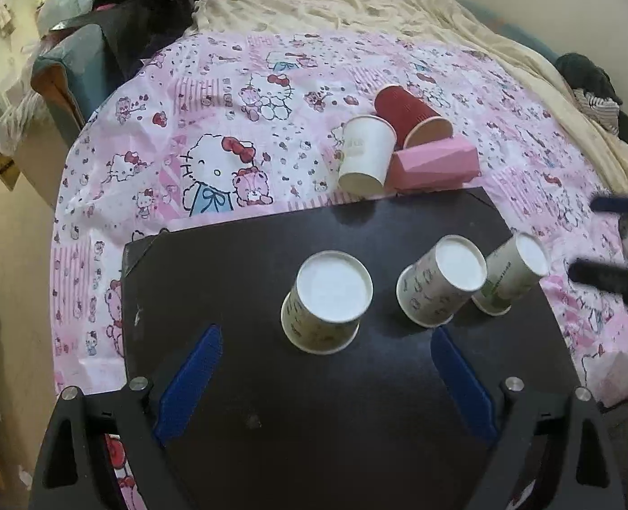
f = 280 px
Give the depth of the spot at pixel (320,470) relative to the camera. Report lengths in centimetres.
17.9 cm

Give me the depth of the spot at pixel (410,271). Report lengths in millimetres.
256 mm

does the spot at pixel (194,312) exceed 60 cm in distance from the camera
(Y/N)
N

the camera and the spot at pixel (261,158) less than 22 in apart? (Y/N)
Y

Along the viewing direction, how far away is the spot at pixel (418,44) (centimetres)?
66.6 cm

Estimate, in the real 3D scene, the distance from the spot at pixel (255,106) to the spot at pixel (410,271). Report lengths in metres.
0.351 m

